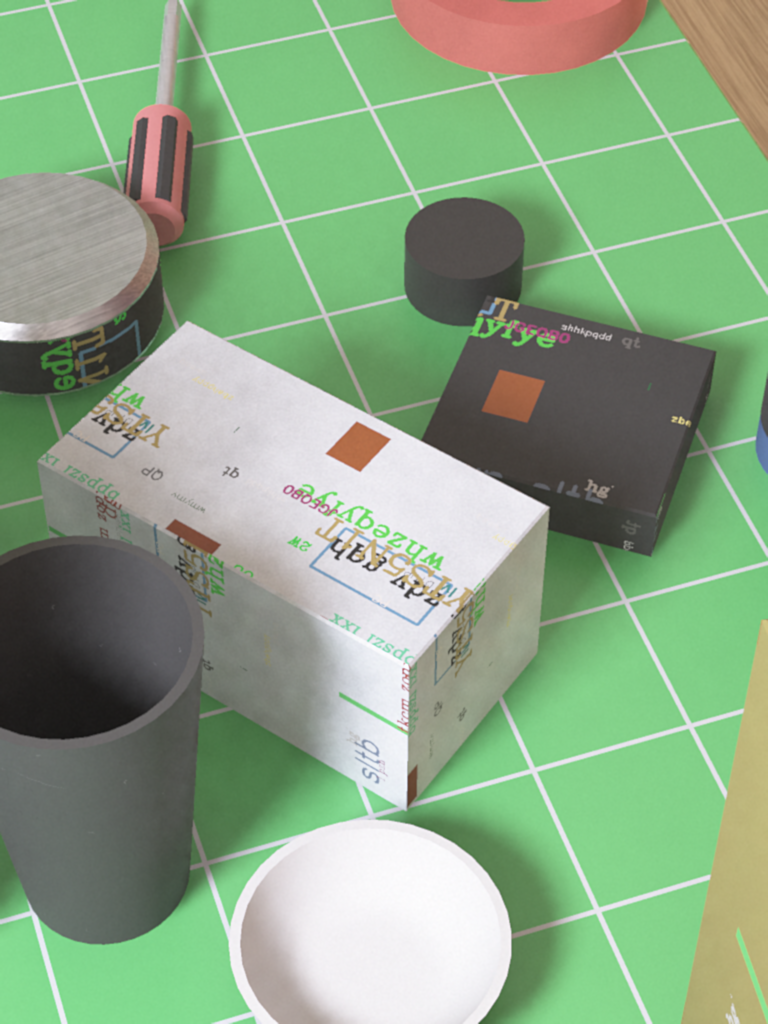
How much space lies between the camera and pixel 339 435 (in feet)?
2.338

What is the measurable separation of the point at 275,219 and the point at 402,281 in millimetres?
58

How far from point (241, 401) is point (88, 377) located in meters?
0.112

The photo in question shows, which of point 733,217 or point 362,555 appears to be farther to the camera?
point 733,217

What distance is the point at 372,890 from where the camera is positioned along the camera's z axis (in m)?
0.685

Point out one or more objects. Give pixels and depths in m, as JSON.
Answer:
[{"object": "cup", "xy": [84, 679], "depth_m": 0.669}, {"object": "cap", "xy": [462, 258], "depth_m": 0.834}]

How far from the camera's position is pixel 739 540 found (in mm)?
780

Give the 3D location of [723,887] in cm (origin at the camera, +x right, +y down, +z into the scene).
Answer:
(8.3, 9.2, 57.9)

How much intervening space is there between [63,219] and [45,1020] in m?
0.297

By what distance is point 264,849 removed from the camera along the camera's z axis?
70.2 centimetres

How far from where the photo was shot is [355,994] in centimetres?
66.6

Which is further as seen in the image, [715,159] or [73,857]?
[715,159]

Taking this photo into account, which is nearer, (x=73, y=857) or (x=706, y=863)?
(x=73, y=857)

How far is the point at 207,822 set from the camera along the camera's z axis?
70.8 cm

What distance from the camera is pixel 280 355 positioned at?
2.742 ft

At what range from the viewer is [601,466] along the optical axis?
2.536 ft

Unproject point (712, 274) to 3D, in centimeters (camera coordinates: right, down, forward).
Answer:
(12.0, -8.7, 86.3)

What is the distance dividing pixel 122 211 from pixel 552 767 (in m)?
0.259
